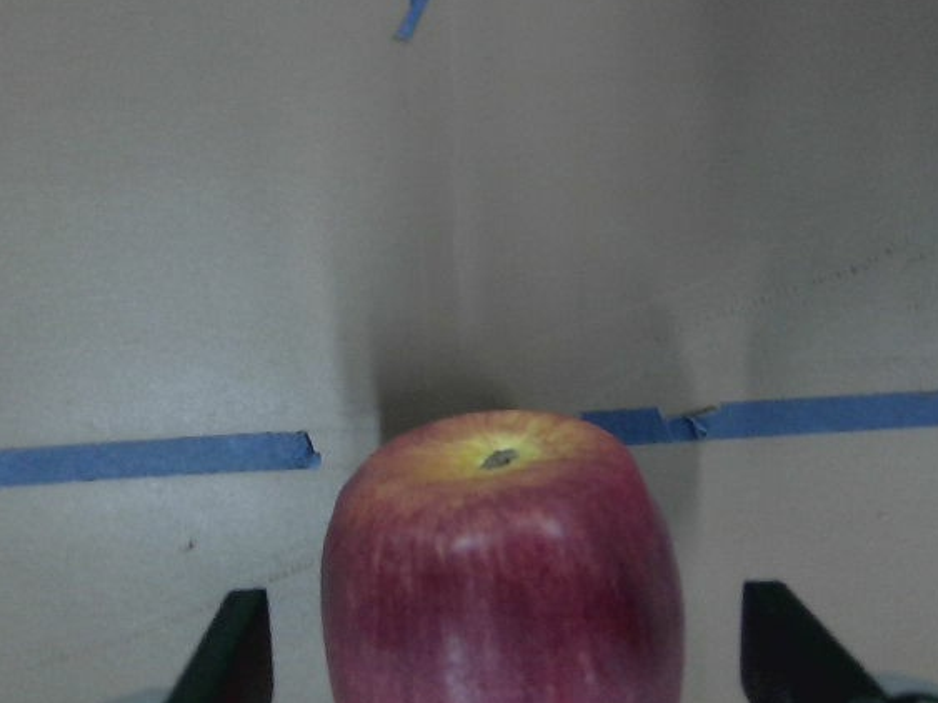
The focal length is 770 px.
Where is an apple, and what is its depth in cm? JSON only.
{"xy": [500, 582], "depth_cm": 13.4}
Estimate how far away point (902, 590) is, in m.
0.210
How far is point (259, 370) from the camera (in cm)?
19.3
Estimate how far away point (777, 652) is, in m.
0.130
